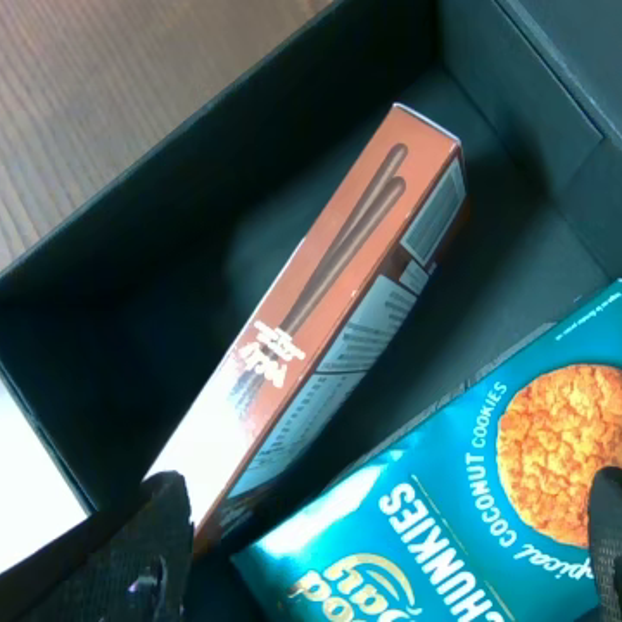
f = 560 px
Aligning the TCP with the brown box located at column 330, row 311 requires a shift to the left.
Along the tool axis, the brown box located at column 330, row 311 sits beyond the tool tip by 7.7 centimeters.
